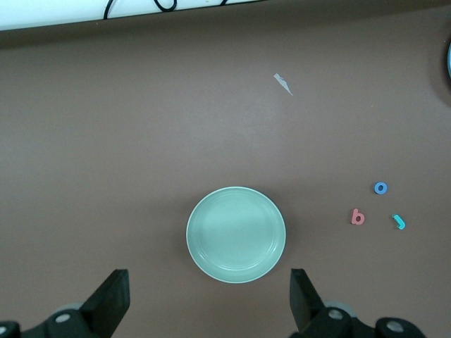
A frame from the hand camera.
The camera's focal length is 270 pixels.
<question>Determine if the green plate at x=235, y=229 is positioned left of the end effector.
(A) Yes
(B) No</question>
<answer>B</answer>
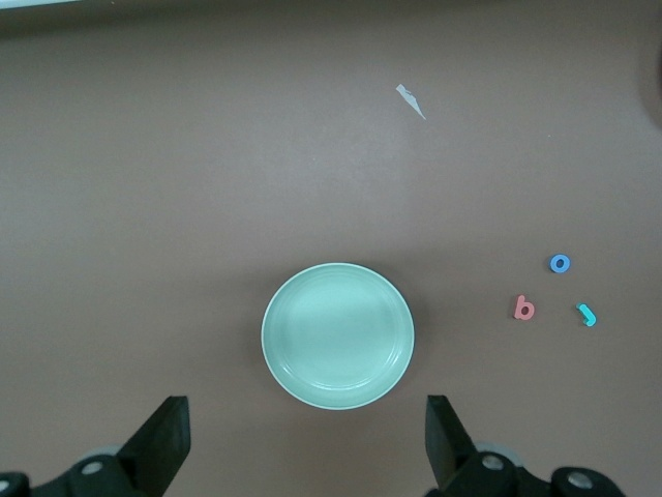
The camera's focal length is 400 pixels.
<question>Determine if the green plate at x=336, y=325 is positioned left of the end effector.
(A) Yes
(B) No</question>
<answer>B</answer>
